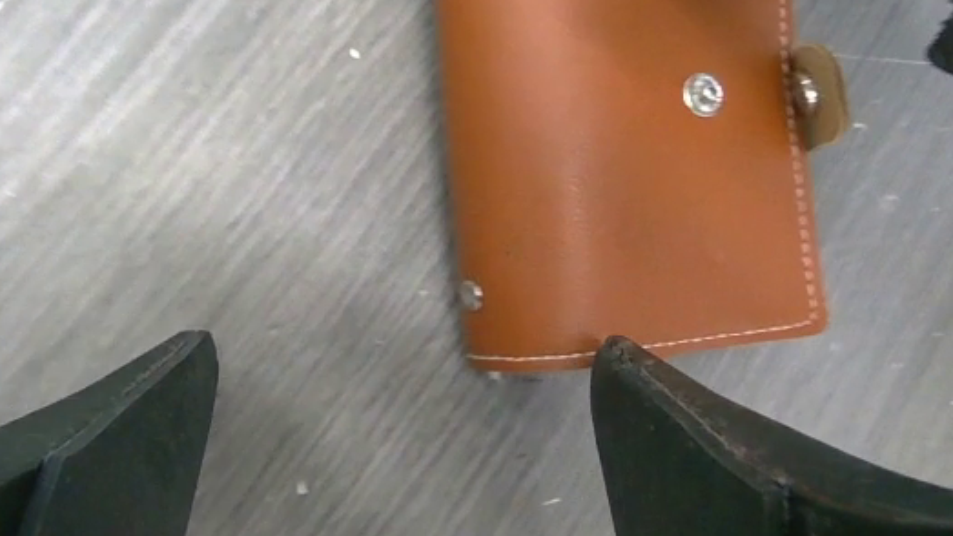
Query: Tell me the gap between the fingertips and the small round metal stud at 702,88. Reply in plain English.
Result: About 8.2 centimeters.
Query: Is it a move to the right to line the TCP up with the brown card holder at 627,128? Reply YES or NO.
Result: YES
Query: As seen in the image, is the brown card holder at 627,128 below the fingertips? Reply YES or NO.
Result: NO.
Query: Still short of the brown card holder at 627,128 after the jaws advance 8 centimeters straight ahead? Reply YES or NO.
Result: NO
